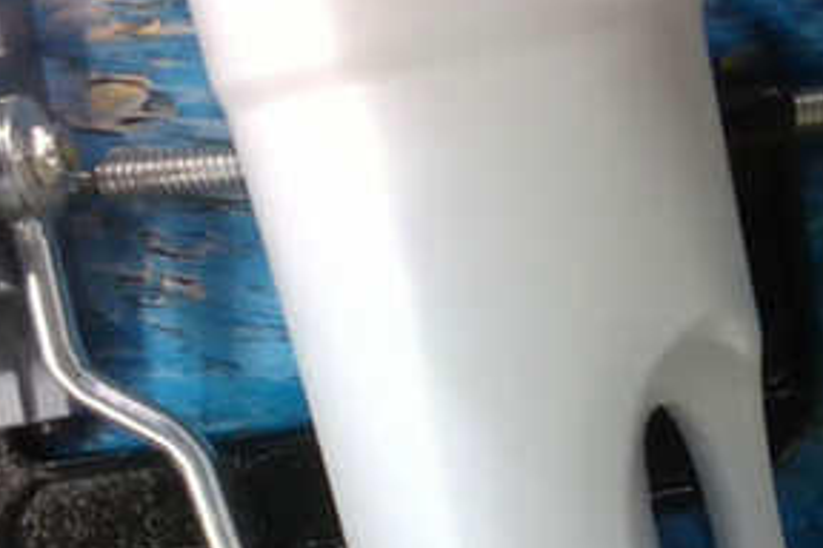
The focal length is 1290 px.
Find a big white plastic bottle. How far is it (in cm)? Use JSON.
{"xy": [452, 38], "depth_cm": 29.6}
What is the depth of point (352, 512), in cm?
34.8
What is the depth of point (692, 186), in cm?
32.6
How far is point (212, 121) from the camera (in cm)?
41.1
